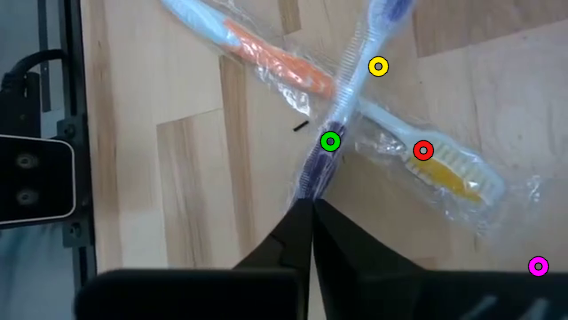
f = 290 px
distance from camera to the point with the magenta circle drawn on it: 9 cm
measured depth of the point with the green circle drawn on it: 11 cm
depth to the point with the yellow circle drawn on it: 11 cm
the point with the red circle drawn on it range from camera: 10 cm
